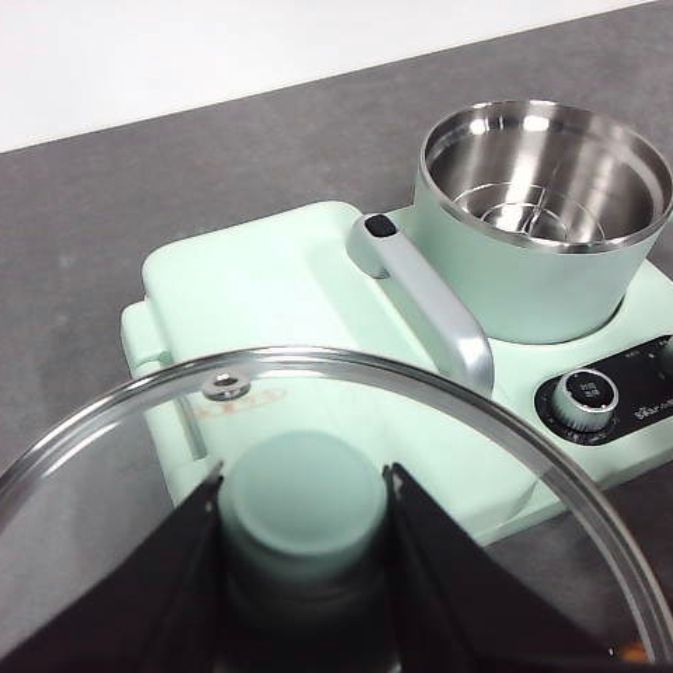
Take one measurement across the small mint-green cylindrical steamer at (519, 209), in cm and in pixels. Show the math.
Actual size ≈ 15.7 cm
Edge pixels: (421, 152), (633, 275)
Size in the image = √((633 − 421)² + (275 − 152)²) = 245 px
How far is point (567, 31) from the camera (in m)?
0.845
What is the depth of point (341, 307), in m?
0.402
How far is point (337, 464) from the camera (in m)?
0.113
